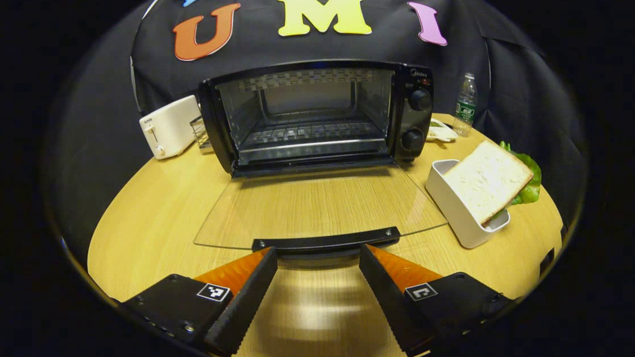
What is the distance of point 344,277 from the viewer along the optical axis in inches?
5.94

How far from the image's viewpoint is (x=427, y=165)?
0.916ft

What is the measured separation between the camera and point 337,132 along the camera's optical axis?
296mm

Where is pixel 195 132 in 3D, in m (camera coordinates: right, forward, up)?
(-0.290, 0.346, 0.120)

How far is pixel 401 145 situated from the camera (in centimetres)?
24.5

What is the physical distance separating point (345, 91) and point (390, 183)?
11.10 inches

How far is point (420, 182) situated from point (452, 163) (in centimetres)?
6.3

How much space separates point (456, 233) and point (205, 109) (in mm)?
369

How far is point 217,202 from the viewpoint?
0.810 ft

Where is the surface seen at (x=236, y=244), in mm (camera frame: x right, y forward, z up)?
(-96, 187, -90)

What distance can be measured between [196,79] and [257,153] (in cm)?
50.5

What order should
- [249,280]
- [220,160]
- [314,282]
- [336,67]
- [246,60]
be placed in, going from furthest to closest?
[246,60] → [220,160] → [336,67] → [314,282] → [249,280]

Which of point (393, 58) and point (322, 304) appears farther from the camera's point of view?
point (393, 58)

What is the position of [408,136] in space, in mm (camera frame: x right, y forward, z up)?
(129, 229, 67)

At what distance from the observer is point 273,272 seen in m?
0.126

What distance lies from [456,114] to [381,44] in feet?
1.196

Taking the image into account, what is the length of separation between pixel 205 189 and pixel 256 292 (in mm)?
249

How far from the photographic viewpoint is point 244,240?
193 millimetres

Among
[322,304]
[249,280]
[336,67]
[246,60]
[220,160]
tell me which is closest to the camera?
[249,280]

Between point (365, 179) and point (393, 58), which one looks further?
point (393, 58)

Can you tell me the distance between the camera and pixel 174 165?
1.138 ft

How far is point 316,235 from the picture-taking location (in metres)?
0.195

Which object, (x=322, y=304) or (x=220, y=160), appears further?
(x=220, y=160)
